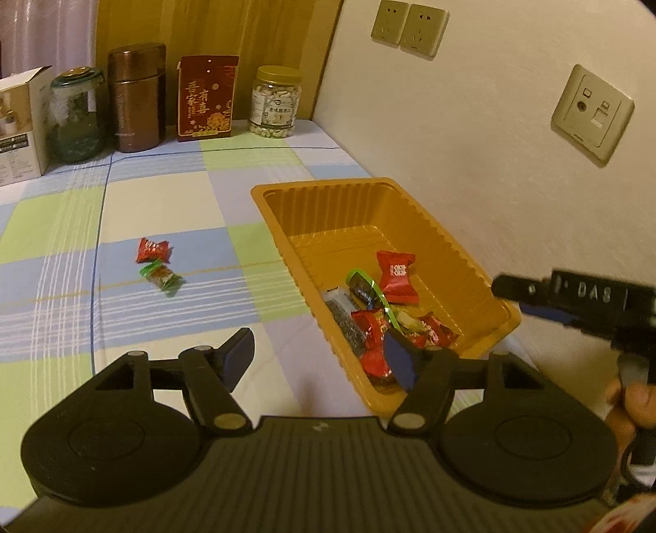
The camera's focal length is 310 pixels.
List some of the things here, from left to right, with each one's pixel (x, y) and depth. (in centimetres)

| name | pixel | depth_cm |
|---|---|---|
| brown metal canister | [136, 73] | 36.8 |
| red wrapped candy | [149, 250] | 30.1 |
| green wrapped candy | [156, 272] | 28.5 |
| red paper packet | [206, 89] | 45.5 |
| plastic jar with yellow lid | [276, 92] | 52.1 |
| orange plastic tray | [322, 231] | 40.2 |
| clear plastic snack packet | [340, 304] | 29.7 |
| red paper packet | [373, 362] | 23.5 |
| red paper packet | [374, 324] | 26.7 |
| red wrapped candy | [374, 324] | 26.7 |
| red paper packet | [395, 284] | 33.3 |
| red paper packet | [440, 335] | 30.1 |

